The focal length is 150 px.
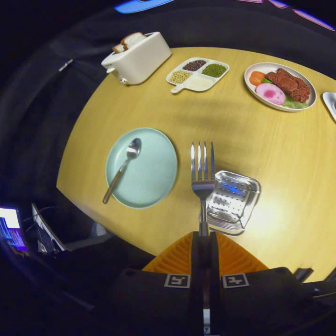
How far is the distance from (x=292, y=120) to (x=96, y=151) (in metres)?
0.572

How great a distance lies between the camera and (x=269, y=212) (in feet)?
0.800

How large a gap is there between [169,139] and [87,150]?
1.086 ft

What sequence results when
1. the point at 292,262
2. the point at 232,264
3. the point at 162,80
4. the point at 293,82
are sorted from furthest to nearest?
the point at 162,80 → the point at 293,82 → the point at 292,262 → the point at 232,264

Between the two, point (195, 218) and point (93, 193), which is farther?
point (93, 193)

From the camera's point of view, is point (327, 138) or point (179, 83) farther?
point (179, 83)

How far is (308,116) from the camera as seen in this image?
23.0 cm

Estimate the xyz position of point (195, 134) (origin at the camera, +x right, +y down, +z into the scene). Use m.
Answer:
(0.061, -0.090, 0.343)

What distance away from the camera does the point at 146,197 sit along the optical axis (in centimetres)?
36.1

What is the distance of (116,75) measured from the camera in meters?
0.410

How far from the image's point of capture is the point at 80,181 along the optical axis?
1.629 ft

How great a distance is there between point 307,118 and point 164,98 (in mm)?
387

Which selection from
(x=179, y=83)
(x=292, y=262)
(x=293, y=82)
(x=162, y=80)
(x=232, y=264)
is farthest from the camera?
(x=162, y=80)

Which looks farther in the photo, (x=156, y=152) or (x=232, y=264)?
(x=156, y=152)

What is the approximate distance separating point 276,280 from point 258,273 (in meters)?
0.012

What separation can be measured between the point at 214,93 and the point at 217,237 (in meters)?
0.380

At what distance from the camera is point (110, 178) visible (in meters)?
0.402

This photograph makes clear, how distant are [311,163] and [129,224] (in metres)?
0.475

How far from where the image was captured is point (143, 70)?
1.331 feet

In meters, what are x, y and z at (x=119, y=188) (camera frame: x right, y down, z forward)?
(-0.133, 0.061, 0.397)

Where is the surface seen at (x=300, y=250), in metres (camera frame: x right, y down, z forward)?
(0.272, 0.212, 0.189)

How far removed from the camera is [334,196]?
175 millimetres

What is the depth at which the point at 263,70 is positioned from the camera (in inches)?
11.31
